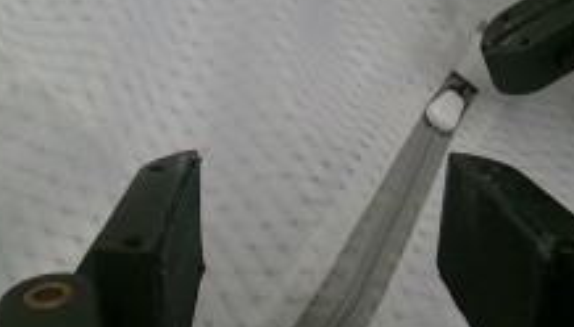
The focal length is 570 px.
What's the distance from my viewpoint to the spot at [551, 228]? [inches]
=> 3.0 inches
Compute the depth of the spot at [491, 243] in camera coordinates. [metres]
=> 0.087 metres
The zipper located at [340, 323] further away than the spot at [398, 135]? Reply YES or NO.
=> NO
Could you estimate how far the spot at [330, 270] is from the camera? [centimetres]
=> 16.1 centimetres
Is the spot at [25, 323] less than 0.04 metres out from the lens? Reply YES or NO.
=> NO
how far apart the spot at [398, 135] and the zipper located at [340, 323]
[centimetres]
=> 6.8 centimetres
